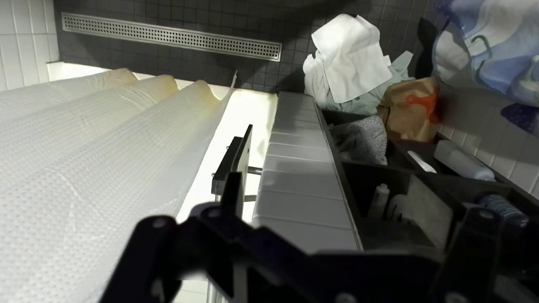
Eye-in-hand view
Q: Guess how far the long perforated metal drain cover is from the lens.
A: It's 1.278 meters away.
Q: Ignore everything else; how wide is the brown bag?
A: roughly 0.189 meters
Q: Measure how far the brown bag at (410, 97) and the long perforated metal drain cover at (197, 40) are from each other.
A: About 0.855 meters, straight-line.
